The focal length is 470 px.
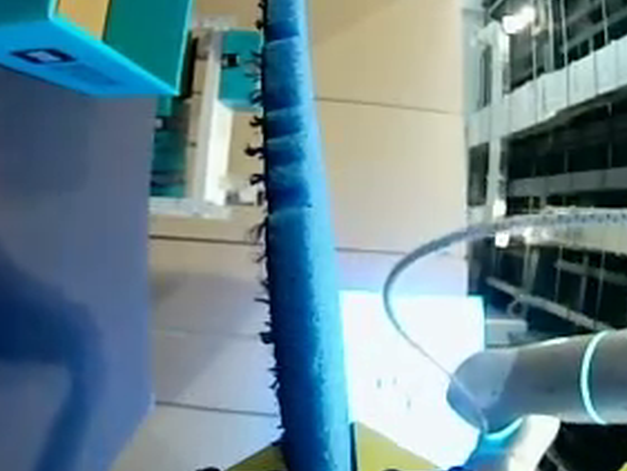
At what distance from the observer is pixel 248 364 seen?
2180 mm

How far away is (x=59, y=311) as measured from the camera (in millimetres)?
590

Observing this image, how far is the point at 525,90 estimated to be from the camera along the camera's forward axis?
18.426ft

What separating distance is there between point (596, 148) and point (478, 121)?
77.25 inches

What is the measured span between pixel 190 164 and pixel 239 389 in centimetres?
107.9

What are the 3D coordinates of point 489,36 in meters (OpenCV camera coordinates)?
(2.518, -2.897, 6.075)

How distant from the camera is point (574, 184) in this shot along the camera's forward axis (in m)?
5.06

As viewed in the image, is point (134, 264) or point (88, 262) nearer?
point (88, 262)

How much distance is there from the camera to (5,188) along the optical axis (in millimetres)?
447

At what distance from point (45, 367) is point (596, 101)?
5524mm

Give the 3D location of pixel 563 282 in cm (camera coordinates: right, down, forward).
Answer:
(313.2, 58.4, 532.8)

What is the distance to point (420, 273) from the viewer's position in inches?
89.18

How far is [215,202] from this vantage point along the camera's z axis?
189.4cm

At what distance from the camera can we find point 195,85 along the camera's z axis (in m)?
1.86

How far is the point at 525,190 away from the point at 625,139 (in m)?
1.87

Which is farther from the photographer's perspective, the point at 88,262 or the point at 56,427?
the point at 88,262

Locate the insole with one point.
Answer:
(302, 324)

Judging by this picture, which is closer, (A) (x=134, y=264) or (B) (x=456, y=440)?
(A) (x=134, y=264)
